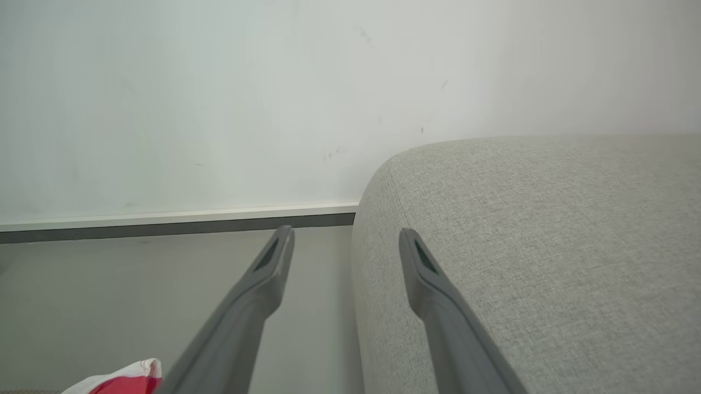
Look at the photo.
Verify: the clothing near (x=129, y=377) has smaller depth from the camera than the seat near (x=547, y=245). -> No.
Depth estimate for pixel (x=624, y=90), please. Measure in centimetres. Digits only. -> 53.1
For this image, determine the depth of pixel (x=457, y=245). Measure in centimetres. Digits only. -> 19.7
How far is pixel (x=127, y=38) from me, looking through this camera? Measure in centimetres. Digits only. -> 41.7
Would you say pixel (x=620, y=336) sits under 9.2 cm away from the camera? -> No.
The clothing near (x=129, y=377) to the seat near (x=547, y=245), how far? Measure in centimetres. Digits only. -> 39.7
